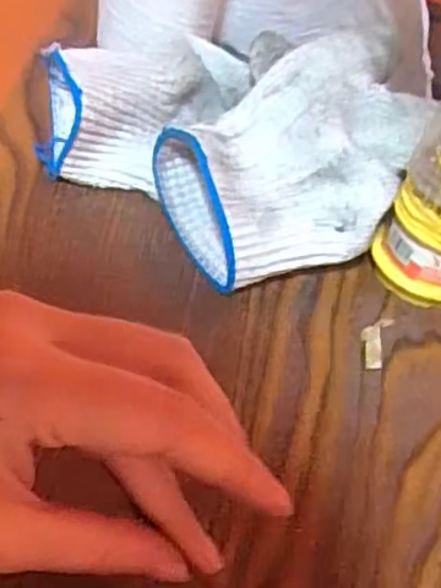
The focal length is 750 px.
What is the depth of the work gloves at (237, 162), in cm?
33.0
